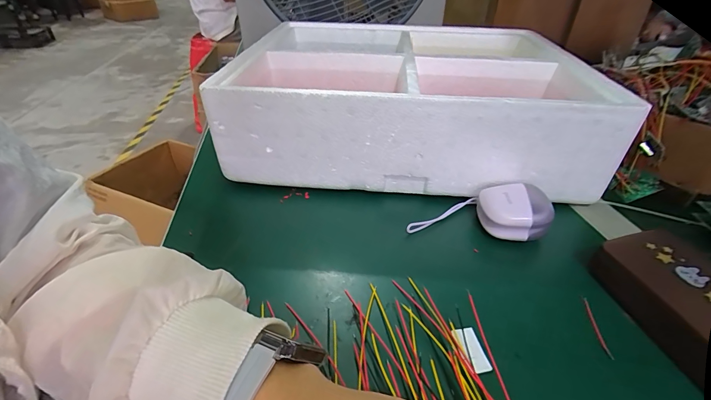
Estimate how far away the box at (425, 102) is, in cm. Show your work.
Edges: (200, 93), (645, 119)
Physical size: about 51.7 cm
Size in pixels = sqrt((645 - 200)^2 + (119 - 93)^2) = 446 px
Focal length: about 340 px
Depth = focal length * physical size / size in pixels = 340 * 51.7 / 446 = 39.4 cm
